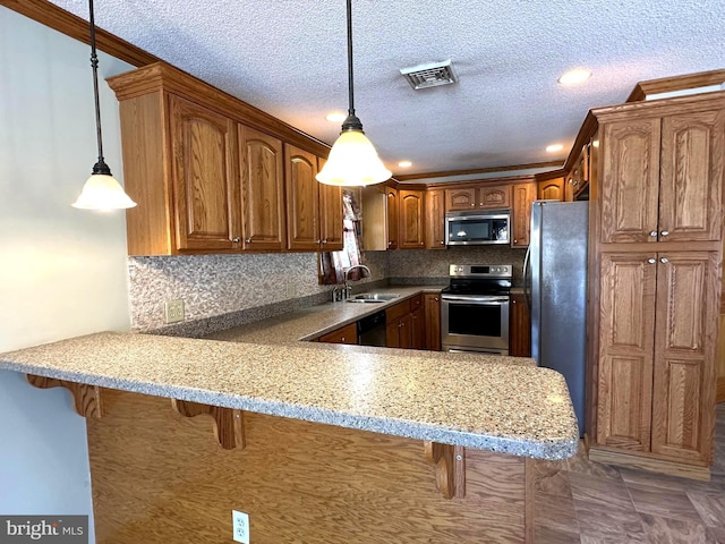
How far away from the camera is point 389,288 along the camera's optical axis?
481 cm

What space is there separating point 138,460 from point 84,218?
1053 millimetres

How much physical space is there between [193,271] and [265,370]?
123 cm

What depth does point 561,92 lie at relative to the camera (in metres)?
2.32

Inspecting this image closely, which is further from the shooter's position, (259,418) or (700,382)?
(700,382)

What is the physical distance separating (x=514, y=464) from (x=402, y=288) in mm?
3719

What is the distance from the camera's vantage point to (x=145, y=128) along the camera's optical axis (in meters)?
1.66

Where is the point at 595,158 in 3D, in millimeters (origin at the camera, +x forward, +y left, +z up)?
(2402, -1461, 715)

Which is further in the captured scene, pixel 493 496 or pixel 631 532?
pixel 631 532

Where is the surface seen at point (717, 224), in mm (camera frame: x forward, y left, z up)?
(2061, -1912, 253)

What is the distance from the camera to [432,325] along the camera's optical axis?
4.49 m

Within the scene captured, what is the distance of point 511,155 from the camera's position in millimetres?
3865

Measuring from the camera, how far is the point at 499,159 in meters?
3.99

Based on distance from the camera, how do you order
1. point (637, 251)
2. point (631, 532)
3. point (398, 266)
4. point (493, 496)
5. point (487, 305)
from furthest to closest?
point (398, 266) → point (487, 305) → point (637, 251) → point (631, 532) → point (493, 496)

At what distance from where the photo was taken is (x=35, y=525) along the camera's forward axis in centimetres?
147

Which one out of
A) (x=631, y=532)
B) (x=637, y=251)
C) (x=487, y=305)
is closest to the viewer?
(x=631, y=532)

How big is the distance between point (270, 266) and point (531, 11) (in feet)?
6.90

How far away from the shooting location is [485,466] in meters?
1.12

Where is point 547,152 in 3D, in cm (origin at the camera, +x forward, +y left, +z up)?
(374, -181, 117)

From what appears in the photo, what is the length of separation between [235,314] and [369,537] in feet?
5.09

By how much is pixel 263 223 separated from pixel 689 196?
2.37 m

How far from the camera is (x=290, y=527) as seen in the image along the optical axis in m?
1.37

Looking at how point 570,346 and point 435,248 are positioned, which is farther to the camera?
point 435,248
